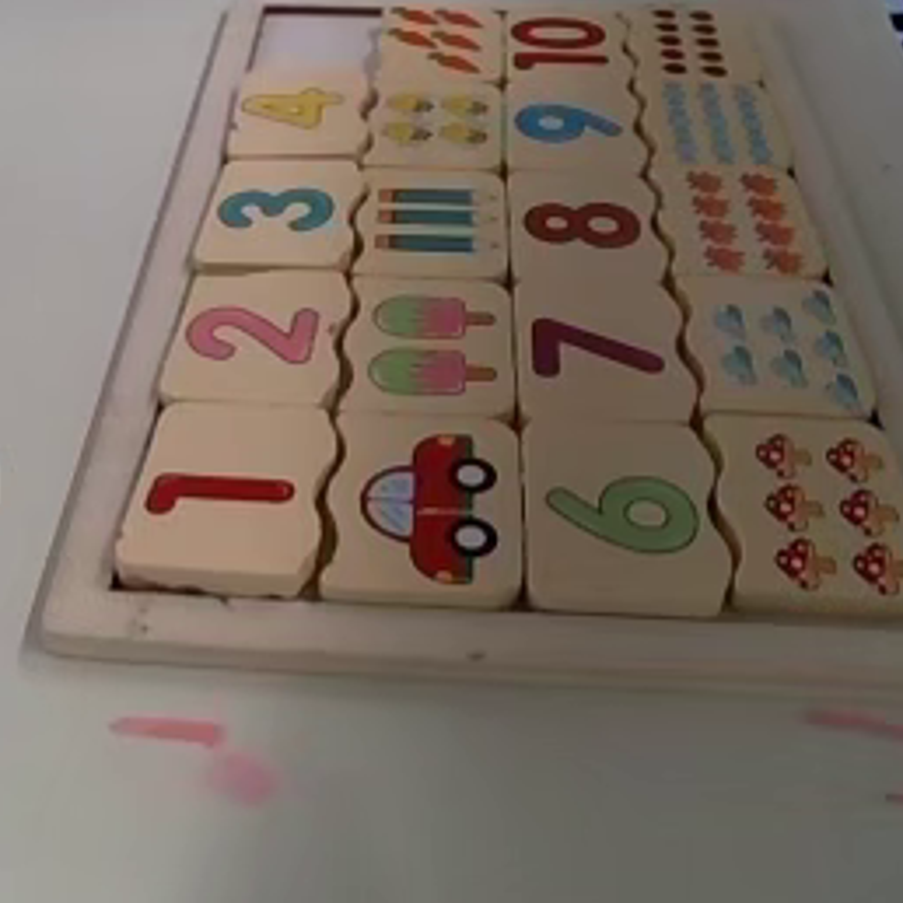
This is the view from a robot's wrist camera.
<question>how far is the ice-lolly picture tile from the camera along each axis (x right, y down, z forward)? give three numbers in cm.</question>
<answer>(1.4, 2.5, 20.2)</answer>
